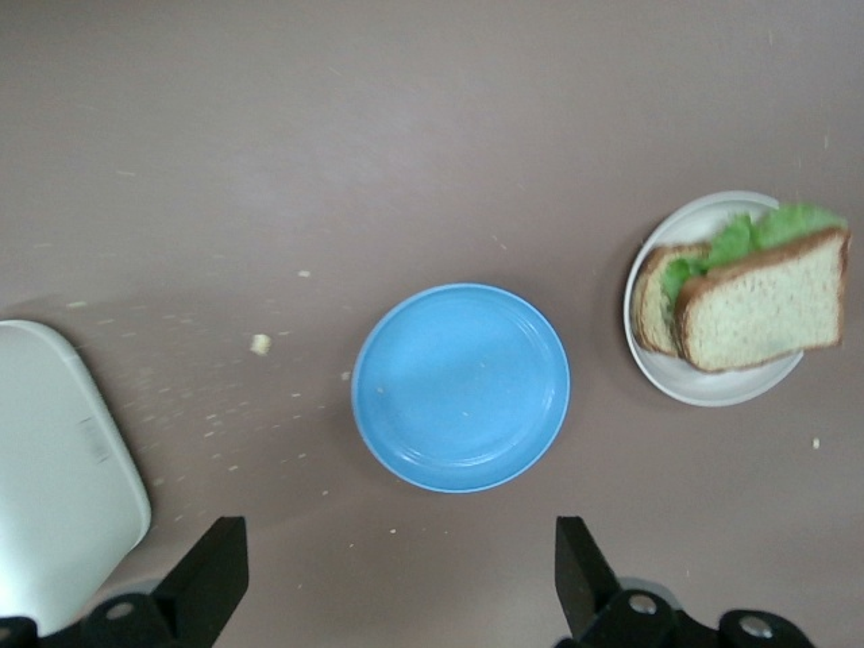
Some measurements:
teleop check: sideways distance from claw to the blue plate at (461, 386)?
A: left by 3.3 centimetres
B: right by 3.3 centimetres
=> B
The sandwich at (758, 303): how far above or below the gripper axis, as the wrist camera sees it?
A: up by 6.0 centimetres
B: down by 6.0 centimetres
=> A
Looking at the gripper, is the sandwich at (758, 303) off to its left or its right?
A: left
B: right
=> B
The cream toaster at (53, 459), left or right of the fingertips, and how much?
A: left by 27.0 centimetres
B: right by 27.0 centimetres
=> A
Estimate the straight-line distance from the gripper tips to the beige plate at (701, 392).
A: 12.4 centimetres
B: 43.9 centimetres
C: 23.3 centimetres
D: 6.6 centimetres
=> B
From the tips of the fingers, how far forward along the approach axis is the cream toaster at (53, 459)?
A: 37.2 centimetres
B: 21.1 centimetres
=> B
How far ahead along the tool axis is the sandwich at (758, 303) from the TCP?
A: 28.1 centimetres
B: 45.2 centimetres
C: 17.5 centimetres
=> A
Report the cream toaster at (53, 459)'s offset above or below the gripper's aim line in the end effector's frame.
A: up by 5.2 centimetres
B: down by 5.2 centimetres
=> B
